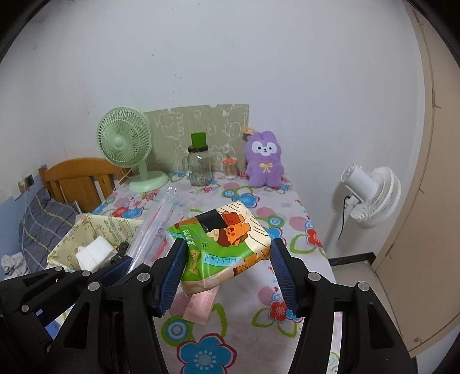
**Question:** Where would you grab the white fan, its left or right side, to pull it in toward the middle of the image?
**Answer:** left

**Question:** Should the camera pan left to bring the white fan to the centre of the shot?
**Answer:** no

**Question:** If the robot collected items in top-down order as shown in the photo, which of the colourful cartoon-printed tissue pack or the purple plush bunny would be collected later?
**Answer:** the colourful cartoon-printed tissue pack

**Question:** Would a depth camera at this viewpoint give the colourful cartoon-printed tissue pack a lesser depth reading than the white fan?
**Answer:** yes

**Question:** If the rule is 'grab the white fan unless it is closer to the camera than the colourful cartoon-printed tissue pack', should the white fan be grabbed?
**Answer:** yes

